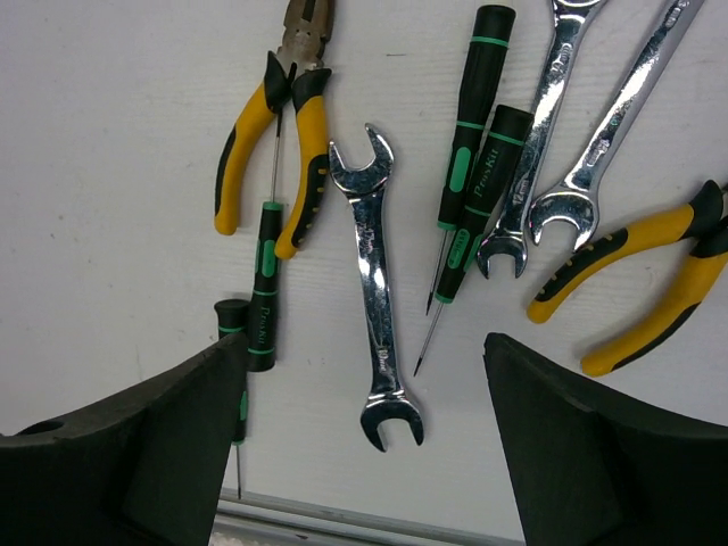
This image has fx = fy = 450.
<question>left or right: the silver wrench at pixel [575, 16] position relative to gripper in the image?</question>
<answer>right</answer>
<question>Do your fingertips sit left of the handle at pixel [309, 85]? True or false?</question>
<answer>false</answer>
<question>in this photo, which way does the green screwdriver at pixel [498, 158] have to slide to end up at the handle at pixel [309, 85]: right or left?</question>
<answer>left</answer>
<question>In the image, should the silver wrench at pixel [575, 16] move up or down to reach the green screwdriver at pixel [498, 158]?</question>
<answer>down</answer>
